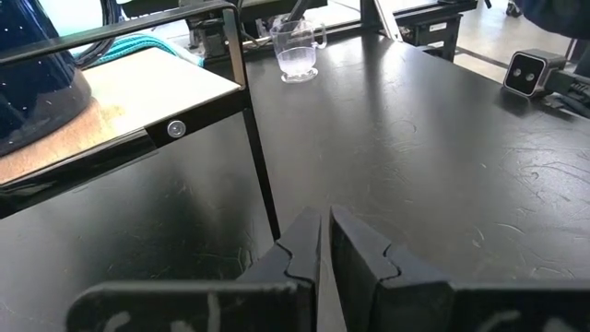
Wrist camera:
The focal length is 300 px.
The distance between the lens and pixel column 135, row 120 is 125 mm.
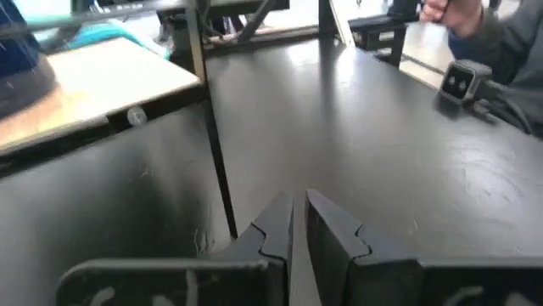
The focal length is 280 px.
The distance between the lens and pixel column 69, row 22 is 103 mm.
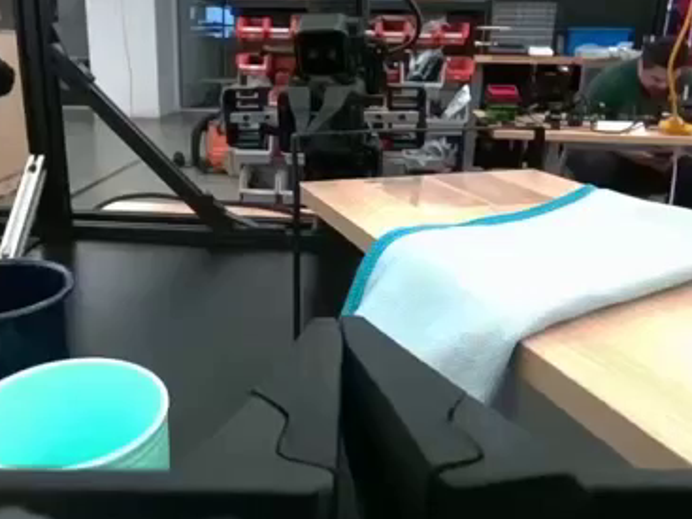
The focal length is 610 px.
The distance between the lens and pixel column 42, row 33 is 656 mm.
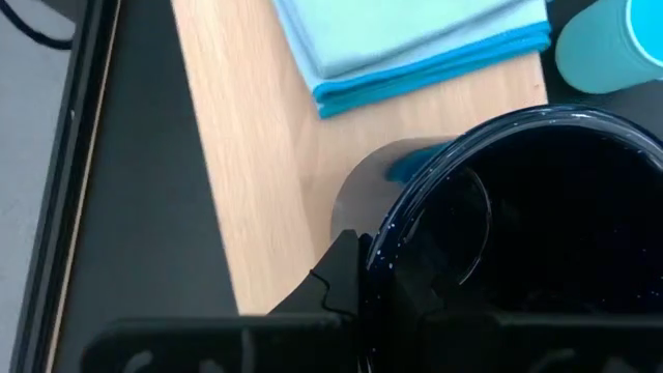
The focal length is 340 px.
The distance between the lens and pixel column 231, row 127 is 184 mm.
